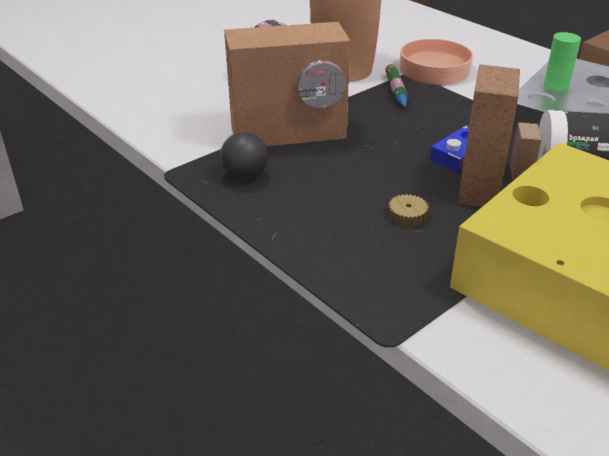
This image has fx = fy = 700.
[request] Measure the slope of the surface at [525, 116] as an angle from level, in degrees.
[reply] 90°
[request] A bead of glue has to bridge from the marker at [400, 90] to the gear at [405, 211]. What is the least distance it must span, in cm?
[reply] 18.5 cm
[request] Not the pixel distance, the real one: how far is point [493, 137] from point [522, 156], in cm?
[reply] 7.7 cm
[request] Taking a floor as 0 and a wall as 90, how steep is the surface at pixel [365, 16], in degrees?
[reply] 89°
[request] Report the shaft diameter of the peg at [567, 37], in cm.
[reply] 2.9 cm
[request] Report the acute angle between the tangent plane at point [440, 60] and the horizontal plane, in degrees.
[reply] 0°
